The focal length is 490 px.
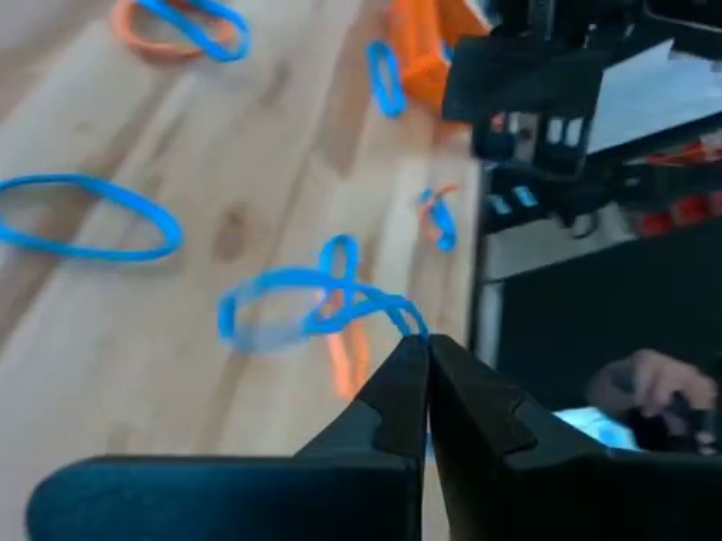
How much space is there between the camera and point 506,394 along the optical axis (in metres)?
0.07

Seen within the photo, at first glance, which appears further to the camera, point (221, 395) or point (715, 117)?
point (715, 117)

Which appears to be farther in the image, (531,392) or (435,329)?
(531,392)

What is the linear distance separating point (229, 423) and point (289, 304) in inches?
3.03

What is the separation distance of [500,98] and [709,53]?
95 millimetres

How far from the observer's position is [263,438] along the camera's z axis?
0.839ft

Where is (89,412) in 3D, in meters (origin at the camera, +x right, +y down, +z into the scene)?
(-0.107, 0.056, 0.197)

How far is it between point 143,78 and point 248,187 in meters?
0.07

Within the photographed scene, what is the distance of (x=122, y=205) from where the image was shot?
0.23 metres

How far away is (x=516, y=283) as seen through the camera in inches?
95.29

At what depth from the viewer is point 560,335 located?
6.798 ft

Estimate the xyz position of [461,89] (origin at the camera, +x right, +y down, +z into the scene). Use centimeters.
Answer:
(3.4, -6.1, 16.4)

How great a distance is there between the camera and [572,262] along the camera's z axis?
226.2cm

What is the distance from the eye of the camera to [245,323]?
0.866 feet

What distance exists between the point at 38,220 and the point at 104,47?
95 millimetres

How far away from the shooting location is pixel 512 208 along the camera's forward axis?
762mm

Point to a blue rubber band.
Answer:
[315, 302]

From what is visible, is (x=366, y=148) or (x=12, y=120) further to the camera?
(x=366, y=148)
